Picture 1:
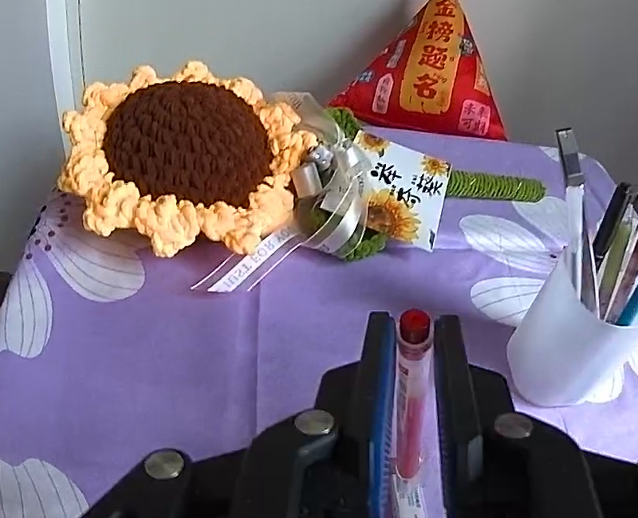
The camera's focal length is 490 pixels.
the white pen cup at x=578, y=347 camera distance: 24.6 cm.
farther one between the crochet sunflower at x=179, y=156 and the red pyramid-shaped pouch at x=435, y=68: The red pyramid-shaped pouch.
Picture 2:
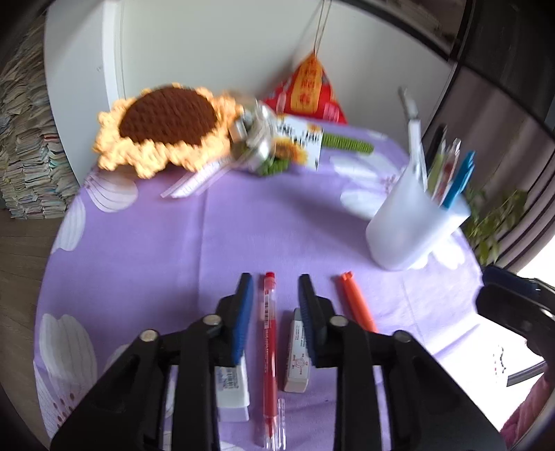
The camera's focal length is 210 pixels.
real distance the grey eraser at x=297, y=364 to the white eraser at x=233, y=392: 4.8 cm.
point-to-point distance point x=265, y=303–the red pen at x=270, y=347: 3.4 cm.
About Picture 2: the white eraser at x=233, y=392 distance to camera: 10.0 cm.
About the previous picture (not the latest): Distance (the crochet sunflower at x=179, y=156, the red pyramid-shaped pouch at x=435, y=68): 34.1 cm.
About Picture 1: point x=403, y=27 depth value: 60.8 cm.
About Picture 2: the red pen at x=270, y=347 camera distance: 13.1 cm.
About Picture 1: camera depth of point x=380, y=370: 9.8 cm.
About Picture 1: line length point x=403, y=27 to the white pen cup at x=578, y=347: 51.9 cm.
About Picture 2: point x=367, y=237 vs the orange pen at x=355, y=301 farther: Point x=367, y=237.
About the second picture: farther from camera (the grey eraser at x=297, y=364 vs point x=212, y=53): Point x=212, y=53.
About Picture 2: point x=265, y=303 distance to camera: 15.3 cm.
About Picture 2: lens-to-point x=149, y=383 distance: 4.0 cm.
